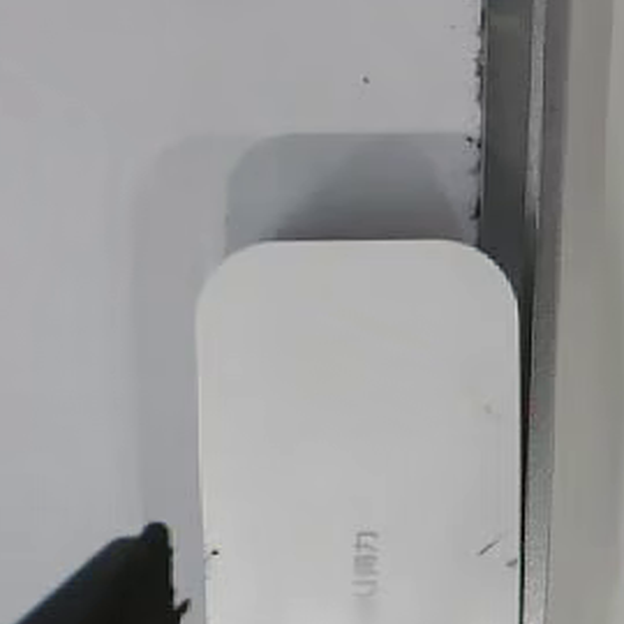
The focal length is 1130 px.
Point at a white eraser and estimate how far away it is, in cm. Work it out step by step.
Location: (359, 361)
Opposite edges: (210, 557), (519, 551)
Span in pixels = √((519 − 210)² + (557 − 551)²) = 309 px
True span ≈ 6.5 cm
Distance = focal length × true span ÷ span in pixels = 1130 × 6.5 ÷ 309 = 23.8 cm
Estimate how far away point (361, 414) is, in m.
0.232
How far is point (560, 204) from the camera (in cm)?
24.6
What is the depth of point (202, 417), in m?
0.228
